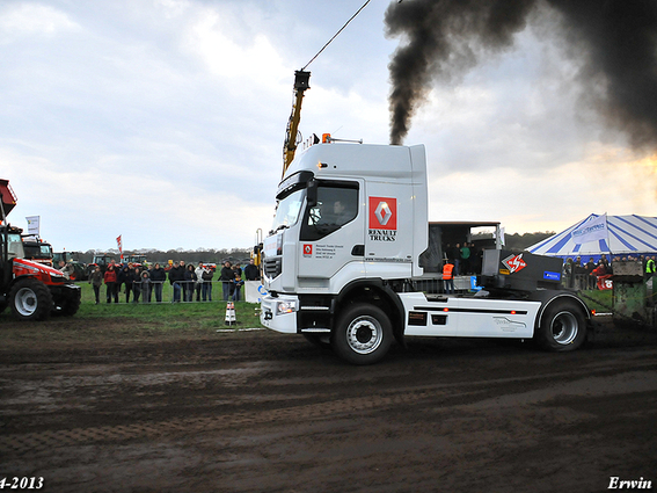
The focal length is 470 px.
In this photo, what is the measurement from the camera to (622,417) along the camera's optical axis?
16.2 ft

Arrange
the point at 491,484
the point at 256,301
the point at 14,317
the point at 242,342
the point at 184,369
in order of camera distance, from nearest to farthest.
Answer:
1. the point at 491,484
2. the point at 184,369
3. the point at 242,342
4. the point at 14,317
5. the point at 256,301

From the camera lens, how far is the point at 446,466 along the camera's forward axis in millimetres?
3773

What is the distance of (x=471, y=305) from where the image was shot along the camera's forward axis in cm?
779

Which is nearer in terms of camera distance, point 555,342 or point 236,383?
point 236,383

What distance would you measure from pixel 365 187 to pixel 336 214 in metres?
0.65

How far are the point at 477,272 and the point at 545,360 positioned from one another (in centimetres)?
208

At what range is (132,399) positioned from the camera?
5665 mm

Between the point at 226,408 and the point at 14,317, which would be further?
the point at 14,317

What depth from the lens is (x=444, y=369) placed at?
24.0 feet

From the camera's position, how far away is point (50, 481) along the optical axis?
11.5ft

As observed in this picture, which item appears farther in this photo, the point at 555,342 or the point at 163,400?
the point at 555,342

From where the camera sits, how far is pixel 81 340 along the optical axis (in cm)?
1002

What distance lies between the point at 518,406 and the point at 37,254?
85.9 ft

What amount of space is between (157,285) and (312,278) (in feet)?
43.5

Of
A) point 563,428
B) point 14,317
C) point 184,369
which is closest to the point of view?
point 563,428

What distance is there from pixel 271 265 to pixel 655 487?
225 inches

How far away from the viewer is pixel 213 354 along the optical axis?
8.45 m

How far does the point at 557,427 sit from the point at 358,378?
2761 mm

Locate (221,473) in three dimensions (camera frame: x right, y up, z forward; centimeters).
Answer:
(-83, -176, 367)

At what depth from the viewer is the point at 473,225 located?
12.3 m

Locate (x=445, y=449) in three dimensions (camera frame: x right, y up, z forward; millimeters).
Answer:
(1030, -1784, 4136)

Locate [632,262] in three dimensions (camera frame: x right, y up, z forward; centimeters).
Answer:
(701, -37, 1081)
